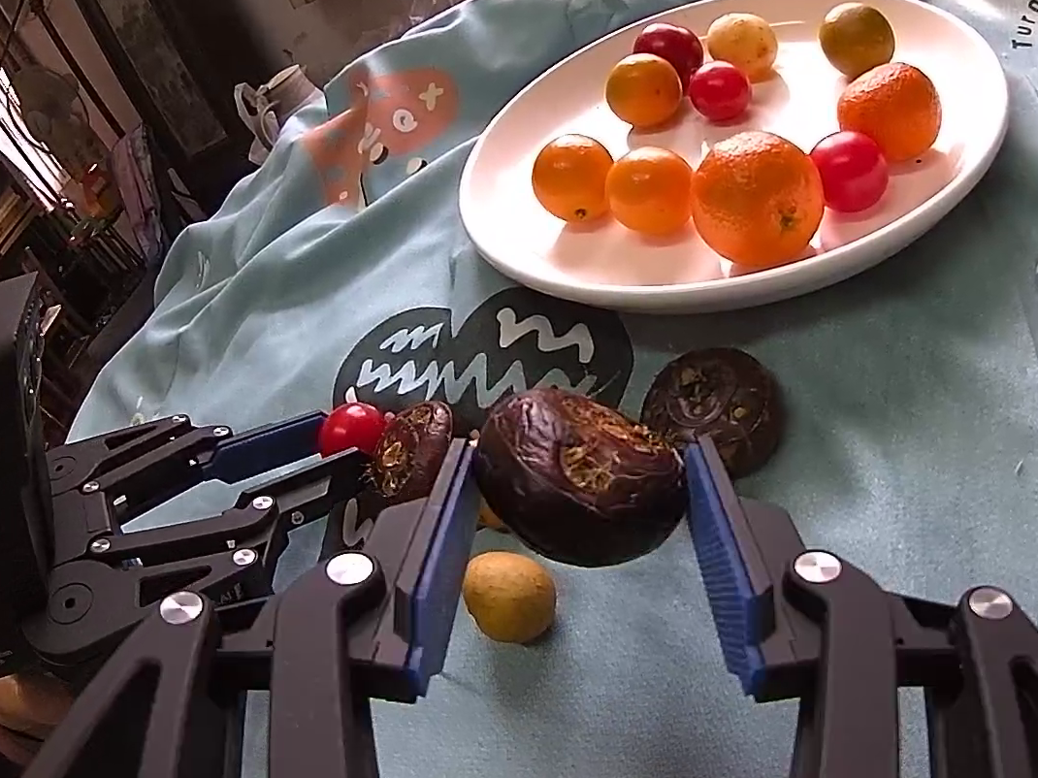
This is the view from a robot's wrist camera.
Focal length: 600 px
Prompt: Starting above the yellow-green fruit at [510, 597], does the gripper need to move right in the image to reach the red cherry tomato at [850, 163]?
Response: yes

Prompt: If the picture were gradually cropped from its left side, which of the dark fruit at [592, 492] or the red cherry tomato at [850, 163] would survive longer?
Response: the red cherry tomato

Prompt: Sorting objects by depth in ascending order, with depth measured from the camera, which comes first, the dark fruit at [592, 492] or the red cherry tomato at [850, 163]?
Response: the dark fruit

